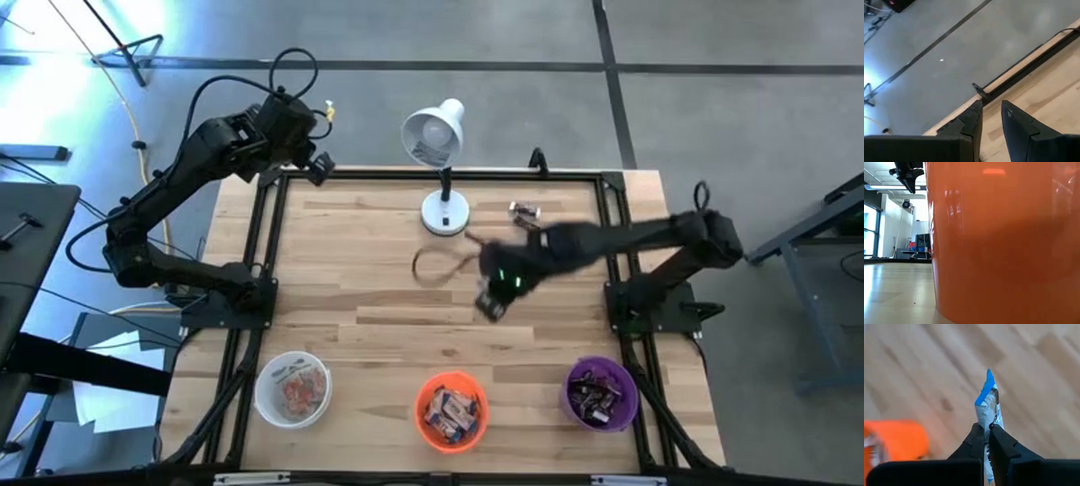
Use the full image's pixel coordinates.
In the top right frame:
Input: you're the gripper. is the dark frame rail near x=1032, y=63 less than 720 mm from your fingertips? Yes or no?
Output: yes
